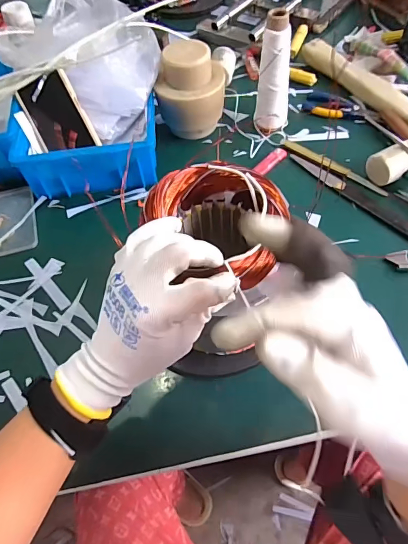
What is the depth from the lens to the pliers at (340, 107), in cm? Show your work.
Edges: (301, 104), (371, 114)
True span across the view ≈ 12.0 cm
Span in pixels = √((371 − 301)² + (114 − 104)²) = 71 px
Focal length ≈ 390 px
Depth = focal length × true span ÷ span in pixels = 390 × 12.0 ÷ 71 = 65.9 cm
